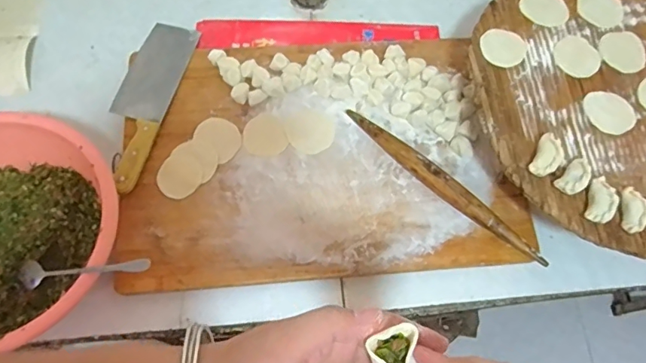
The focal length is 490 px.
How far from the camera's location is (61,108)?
73.1 centimetres

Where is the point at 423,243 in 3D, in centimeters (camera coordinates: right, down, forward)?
(13.7, 8.4, 66.0)

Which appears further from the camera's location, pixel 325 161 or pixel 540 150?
pixel 325 161

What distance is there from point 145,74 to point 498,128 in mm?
511

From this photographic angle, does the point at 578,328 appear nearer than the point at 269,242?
No

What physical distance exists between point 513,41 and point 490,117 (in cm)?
13.1

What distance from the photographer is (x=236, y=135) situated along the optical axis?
69.9 cm

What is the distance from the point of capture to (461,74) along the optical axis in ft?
2.444

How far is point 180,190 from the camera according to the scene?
66.8 centimetres

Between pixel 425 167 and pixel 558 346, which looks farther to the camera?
pixel 558 346

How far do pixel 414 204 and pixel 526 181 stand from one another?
153 mm

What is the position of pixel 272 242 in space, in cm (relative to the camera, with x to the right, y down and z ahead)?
(-6.7, 8.2, 65.1)

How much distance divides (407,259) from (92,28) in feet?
1.999

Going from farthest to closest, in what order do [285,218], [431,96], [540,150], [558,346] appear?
1. [558,346]
2. [431,96]
3. [285,218]
4. [540,150]

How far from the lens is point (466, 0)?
837mm

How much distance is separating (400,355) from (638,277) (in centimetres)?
57.6

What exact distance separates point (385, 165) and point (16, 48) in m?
0.576

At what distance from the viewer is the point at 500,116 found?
2.060 feet

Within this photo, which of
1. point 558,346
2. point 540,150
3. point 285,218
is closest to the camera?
point 540,150

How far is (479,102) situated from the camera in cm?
63.9

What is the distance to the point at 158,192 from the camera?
0.666 meters

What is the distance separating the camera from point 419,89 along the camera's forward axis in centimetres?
73.4

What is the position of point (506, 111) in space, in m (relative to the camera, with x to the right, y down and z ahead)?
(0.238, -0.091, 0.630)
